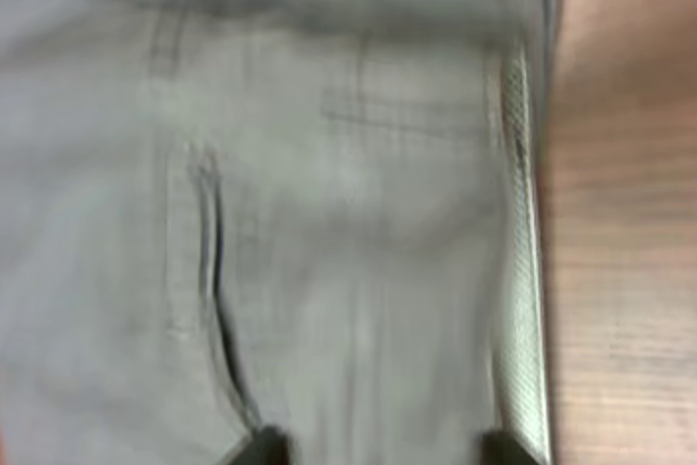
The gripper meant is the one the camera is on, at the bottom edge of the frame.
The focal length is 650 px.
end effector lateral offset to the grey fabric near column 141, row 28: left by 9 cm
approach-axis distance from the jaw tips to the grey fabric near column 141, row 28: 17 cm
